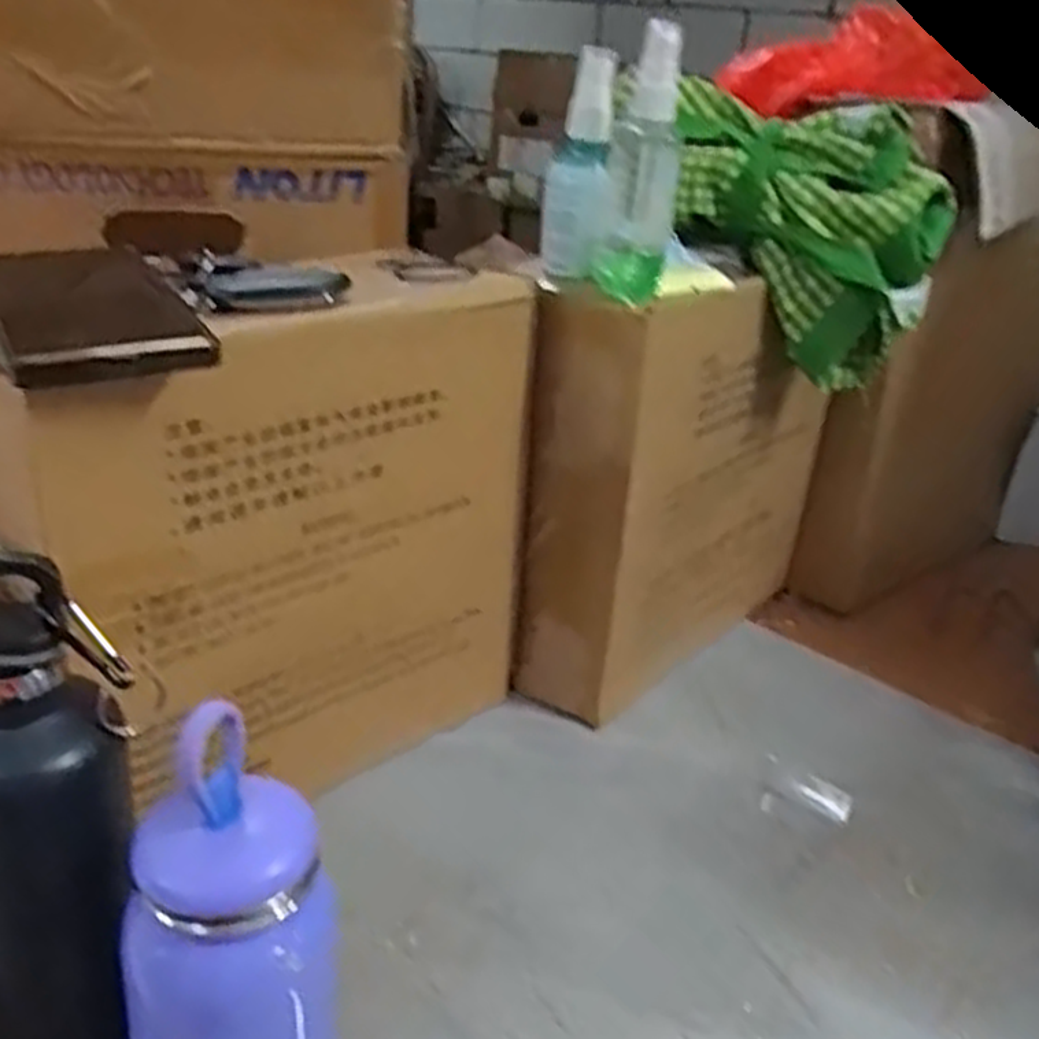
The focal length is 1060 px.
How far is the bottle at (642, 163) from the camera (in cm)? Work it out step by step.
Edges: (669, 20), (621, 302)
Real size ~ 15.4 cm
Size in pixels = sqrt((669 - 621)**2 + (302 - 20)**2) = 286 px
Distance from the camera = focal length * real size / size in pixels = 1060 * 15.4 / 286 = 57.1 cm
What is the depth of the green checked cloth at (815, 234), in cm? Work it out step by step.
Edges: (827, 110), (827, 392)
Real size ~ 17.7 cm
Size in pixels = 392 - 110 = 282 px
Distance from the camera = focal length * real size / size in pixels = 1060 * 17.7 / 282 = 66.5 cm
